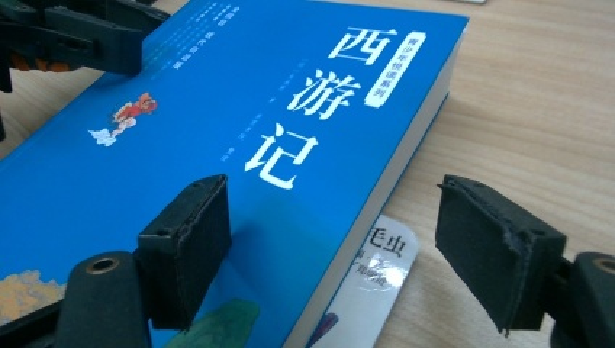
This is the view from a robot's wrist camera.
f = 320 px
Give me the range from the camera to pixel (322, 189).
104 mm.
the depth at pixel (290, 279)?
80 mm.
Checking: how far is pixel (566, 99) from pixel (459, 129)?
51 mm.
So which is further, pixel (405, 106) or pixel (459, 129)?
Pixel (459, 129).
